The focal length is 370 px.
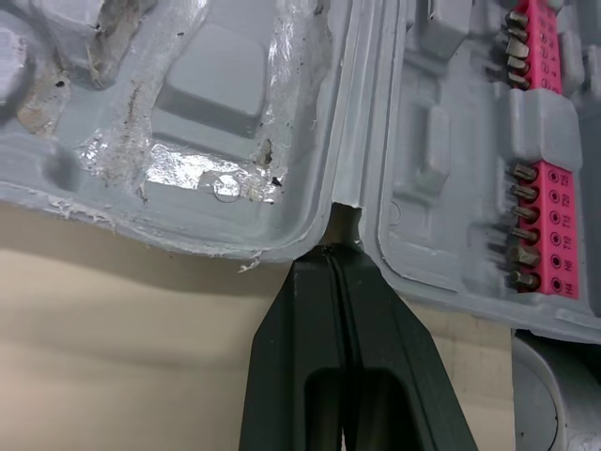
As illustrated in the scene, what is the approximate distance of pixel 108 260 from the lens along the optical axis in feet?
0.30

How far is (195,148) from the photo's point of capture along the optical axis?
0.10 meters

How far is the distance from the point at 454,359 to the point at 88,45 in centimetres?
13.6

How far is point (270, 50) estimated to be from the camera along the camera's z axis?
11.2cm

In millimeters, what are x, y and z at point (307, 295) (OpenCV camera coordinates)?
(2, 13, 71)

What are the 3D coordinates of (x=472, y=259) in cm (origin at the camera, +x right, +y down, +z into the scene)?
(5.7, 1.0, 11.8)

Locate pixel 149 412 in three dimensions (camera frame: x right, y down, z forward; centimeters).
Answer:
(-3.5, 4.4, 8.7)

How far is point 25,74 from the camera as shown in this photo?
8.7 cm

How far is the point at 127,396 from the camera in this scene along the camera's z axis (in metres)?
0.09

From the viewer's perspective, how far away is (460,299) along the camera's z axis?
0.10 meters

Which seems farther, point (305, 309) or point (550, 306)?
point (550, 306)

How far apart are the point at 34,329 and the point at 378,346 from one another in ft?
0.26

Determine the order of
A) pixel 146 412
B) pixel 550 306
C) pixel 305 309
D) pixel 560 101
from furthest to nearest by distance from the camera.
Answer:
pixel 560 101 > pixel 550 306 > pixel 146 412 > pixel 305 309

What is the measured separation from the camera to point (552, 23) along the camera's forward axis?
147 millimetres

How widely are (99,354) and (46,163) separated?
45 millimetres

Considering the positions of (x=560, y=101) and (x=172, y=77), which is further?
(x=560, y=101)

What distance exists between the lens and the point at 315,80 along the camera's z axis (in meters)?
0.11

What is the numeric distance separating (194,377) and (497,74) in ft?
0.49

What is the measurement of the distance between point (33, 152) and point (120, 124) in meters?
0.02

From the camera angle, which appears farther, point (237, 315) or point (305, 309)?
point (237, 315)

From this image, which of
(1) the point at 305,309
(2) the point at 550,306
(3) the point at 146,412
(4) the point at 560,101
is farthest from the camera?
(4) the point at 560,101

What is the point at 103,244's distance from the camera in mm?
92

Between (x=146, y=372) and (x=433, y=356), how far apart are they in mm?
67
